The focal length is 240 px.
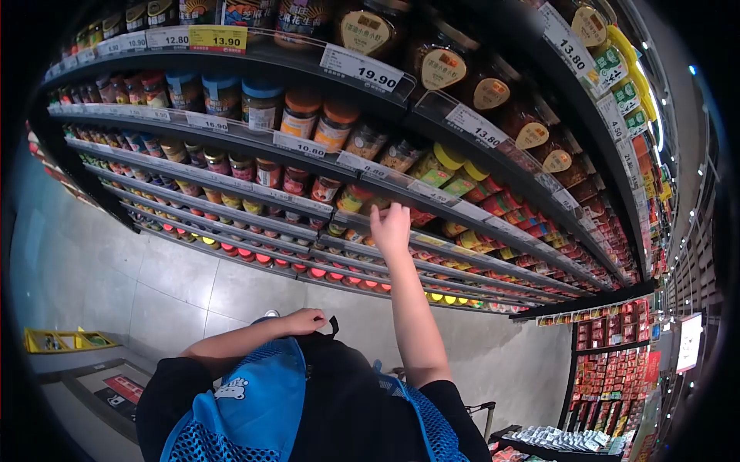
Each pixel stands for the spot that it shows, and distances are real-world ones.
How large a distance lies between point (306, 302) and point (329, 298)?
147 mm

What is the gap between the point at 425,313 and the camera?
1.412 ft

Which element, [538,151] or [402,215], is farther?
[402,215]

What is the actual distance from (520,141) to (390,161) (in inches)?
8.47

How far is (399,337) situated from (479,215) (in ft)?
1.004

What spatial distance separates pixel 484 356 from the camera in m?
1.796

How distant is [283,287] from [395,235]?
3.778 ft

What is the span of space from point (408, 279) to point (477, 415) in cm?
78.5

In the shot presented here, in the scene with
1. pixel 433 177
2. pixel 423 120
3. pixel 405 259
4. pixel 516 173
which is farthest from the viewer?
pixel 405 259

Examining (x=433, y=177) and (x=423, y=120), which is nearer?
(x=423, y=120)

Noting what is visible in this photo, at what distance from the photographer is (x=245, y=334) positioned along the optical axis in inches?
15.36

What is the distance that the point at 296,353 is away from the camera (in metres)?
0.354

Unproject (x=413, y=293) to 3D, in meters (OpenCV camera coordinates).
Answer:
(0.089, 0.109, 0.436)

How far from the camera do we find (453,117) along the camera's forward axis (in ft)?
0.843

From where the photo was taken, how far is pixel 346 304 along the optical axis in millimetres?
1478

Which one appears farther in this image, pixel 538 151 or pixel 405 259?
pixel 405 259

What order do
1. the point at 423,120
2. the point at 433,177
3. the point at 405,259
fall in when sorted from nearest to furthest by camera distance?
the point at 423,120, the point at 433,177, the point at 405,259

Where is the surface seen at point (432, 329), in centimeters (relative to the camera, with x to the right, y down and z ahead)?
(12.6, 18.0, 42.2)

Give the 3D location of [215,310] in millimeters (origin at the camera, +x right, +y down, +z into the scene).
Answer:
(-910, 444, 1157)

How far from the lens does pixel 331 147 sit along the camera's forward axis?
1.173ft

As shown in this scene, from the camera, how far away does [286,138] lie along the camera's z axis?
0.340m

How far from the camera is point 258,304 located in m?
1.285

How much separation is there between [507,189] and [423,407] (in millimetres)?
419
